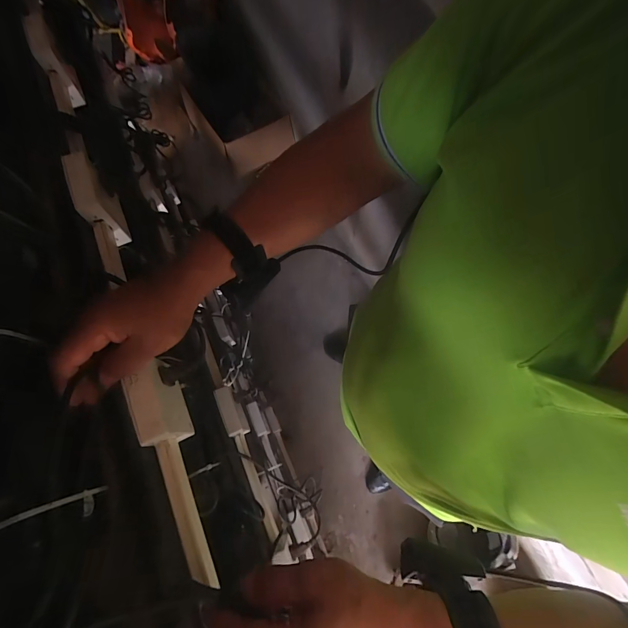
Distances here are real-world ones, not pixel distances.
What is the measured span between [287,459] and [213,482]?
0.64 m

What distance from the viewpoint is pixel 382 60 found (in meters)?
1.02

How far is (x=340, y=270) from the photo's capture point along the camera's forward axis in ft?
4.75

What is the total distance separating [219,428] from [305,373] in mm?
780

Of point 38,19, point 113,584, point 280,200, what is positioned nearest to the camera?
point 113,584

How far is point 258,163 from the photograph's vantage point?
4.871 ft

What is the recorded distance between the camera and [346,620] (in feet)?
0.77

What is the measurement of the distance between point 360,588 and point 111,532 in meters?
0.20

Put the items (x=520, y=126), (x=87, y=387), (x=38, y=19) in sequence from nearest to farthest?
(x=520, y=126) < (x=87, y=387) < (x=38, y=19)

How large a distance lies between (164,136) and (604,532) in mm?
1271

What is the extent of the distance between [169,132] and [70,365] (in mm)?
1627

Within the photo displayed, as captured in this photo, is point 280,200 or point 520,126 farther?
point 280,200

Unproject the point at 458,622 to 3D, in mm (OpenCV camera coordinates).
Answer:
(107, 230, 260)

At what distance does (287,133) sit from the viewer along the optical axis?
4.761 ft

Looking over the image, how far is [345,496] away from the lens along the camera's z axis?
1215 millimetres

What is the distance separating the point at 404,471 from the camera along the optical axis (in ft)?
1.11

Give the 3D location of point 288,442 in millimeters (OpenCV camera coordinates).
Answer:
(-90, 459, 1247)

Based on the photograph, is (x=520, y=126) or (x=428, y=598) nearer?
(x=520, y=126)

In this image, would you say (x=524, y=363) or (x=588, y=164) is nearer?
(x=588, y=164)

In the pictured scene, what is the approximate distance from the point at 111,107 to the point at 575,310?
0.96m

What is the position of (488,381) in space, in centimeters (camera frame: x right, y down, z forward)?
(10.5, 4.1, 21.0)

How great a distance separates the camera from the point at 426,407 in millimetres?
264

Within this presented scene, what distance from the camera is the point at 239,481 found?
22.25 inches
